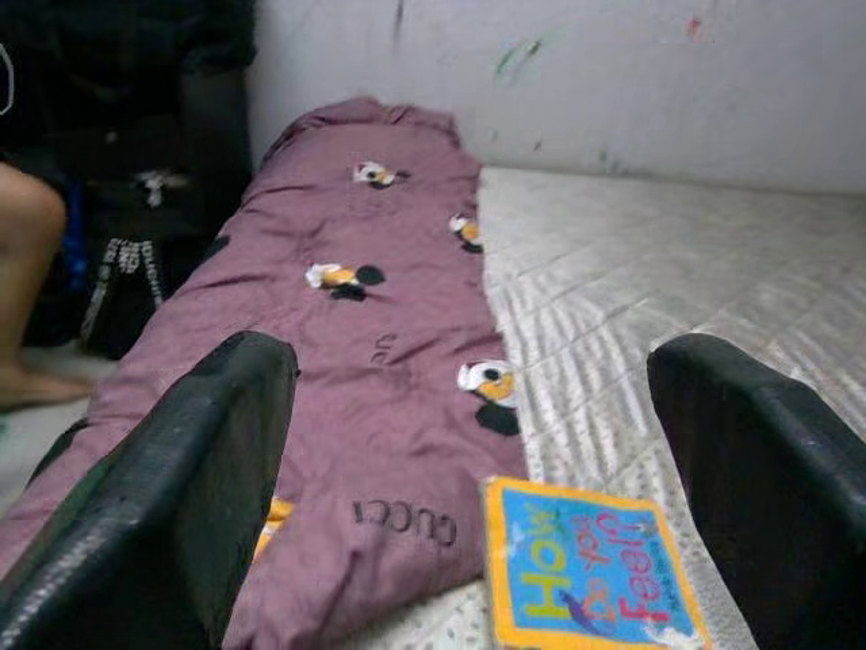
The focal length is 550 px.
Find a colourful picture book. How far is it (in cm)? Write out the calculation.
Position in the image: (587, 578)
Edges: (487, 564), (682, 564)
Size in pixels = 682 - 487 = 195 px
True size: about 16.6 cm
Distance from the camera = focal length * true size / size in pixels = 550 * 16.6 / 195 = 46.8 cm
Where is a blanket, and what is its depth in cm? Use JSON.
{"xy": [347, 381], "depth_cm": 61.6}
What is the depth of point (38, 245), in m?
0.92
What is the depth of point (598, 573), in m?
0.43
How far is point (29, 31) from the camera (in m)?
0.97
